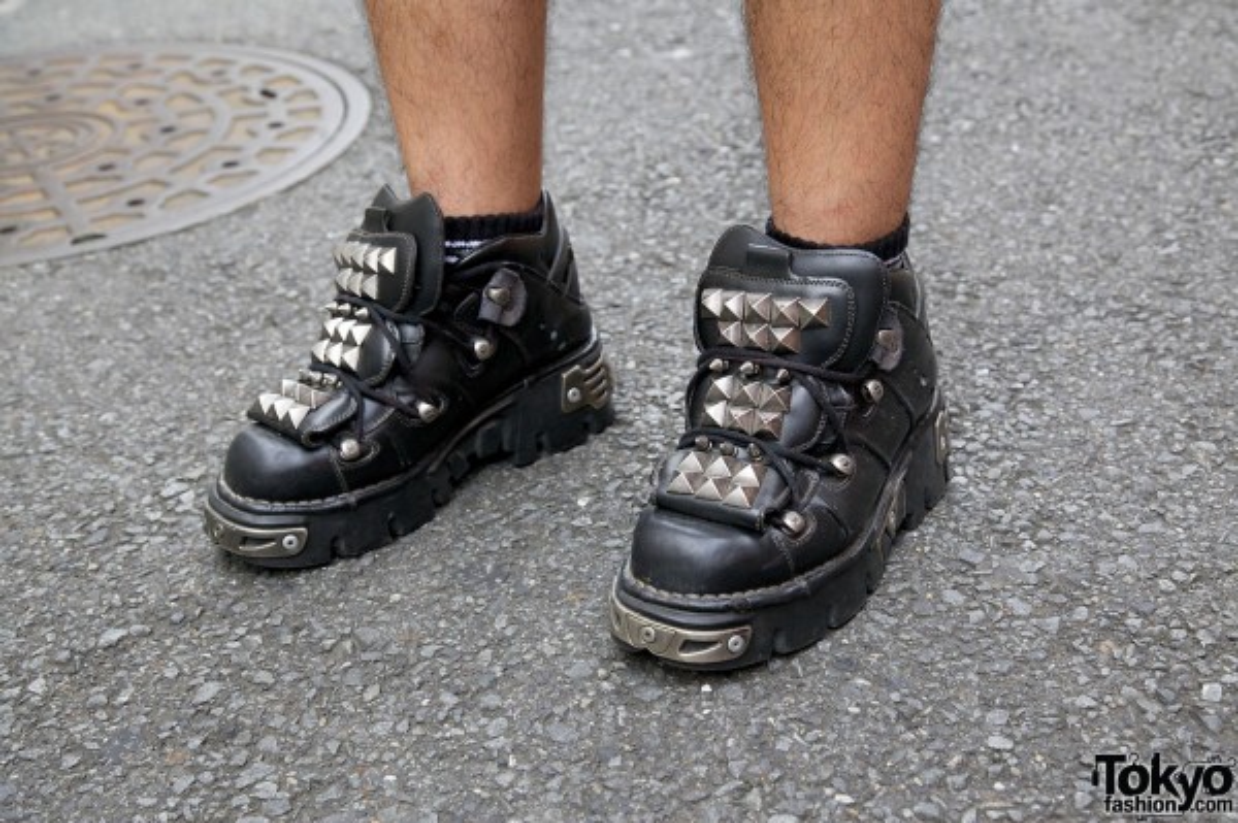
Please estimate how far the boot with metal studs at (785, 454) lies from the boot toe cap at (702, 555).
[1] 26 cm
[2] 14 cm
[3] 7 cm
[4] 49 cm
3
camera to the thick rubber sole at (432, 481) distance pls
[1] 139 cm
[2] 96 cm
1
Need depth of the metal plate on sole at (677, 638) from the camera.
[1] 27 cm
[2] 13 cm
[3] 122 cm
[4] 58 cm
3
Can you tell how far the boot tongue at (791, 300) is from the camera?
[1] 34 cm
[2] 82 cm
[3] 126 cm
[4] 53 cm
3
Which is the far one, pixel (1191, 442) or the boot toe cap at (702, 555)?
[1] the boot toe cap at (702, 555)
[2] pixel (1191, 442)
2
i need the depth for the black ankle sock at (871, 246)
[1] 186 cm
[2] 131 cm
2
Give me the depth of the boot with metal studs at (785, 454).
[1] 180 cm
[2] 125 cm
2
